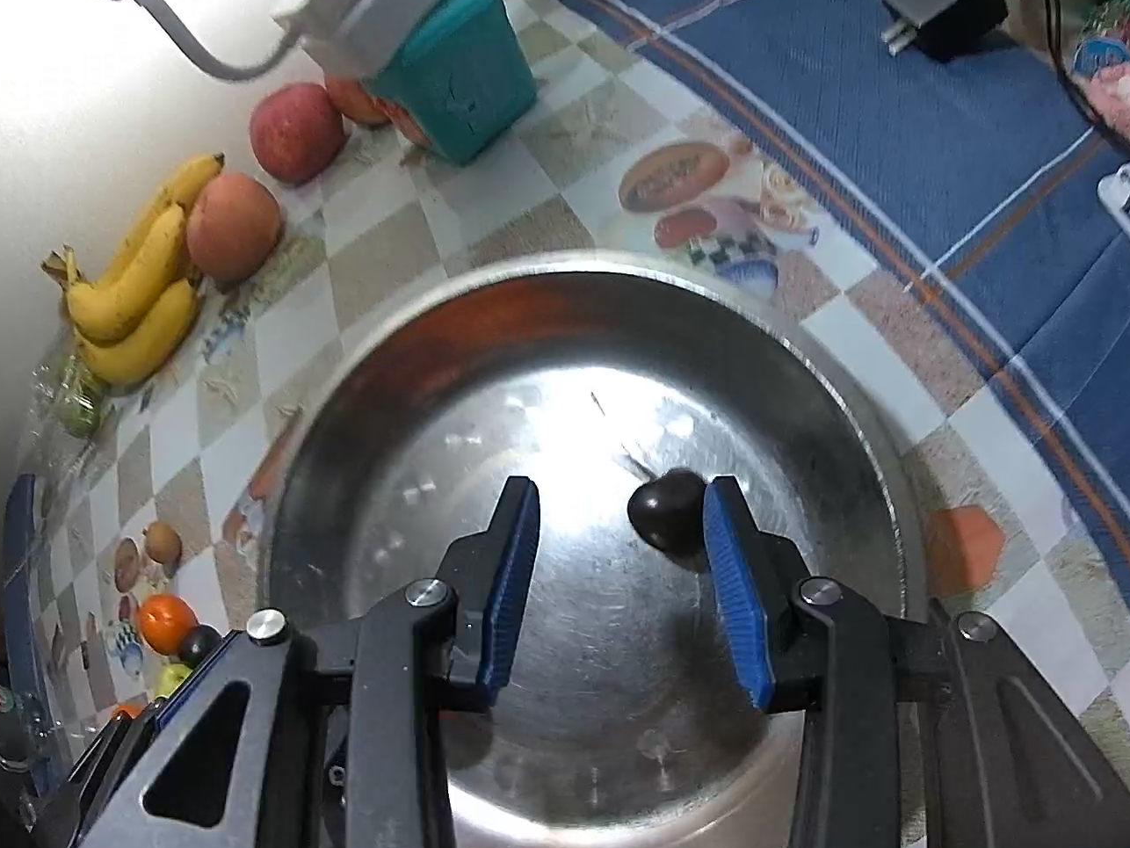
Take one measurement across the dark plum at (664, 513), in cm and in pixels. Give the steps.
True size ~ 2.5 cm
Endpoints: (663, 551), (667, 472)
Size in the image = sqrt((667 - 663)**2 + (551 - 472)**2) = 79 px
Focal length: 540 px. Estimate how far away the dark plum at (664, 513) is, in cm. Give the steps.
Depth = focal length * true size / size in the image = 540 * 2.5 / 79 = 17.1 cm
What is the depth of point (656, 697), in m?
0.150
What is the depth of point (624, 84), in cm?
27.7
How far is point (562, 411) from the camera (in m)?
0.201
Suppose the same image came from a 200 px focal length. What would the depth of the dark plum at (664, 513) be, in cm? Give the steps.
Depth = focal length * true size / size in the image = 200 * 2.5 / 79 = 6.3 cm
